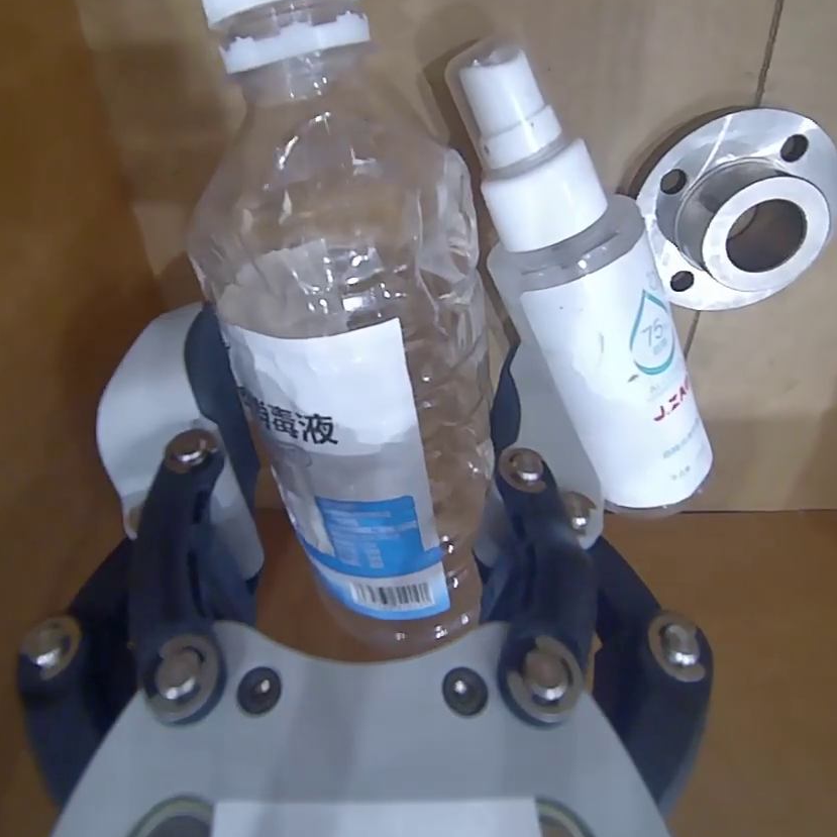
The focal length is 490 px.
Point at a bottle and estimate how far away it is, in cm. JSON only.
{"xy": [571, 262], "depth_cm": 11.3}
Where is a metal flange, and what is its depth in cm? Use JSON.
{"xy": [742, 206], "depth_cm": 11.9}
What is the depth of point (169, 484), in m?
0.08
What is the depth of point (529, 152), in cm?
10.9
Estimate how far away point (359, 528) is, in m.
0.11
